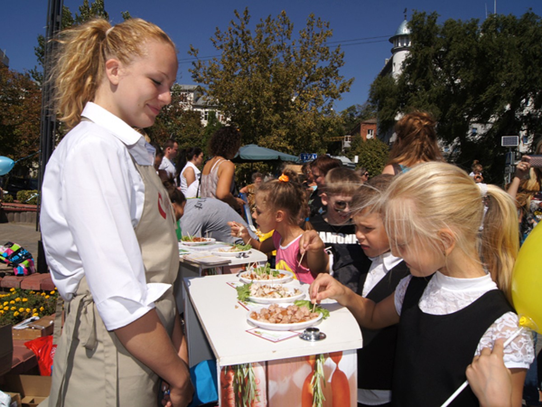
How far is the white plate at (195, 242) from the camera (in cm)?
410.9
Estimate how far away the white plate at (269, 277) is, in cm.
243.2
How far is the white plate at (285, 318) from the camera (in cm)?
162.9
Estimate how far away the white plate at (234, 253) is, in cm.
347.9
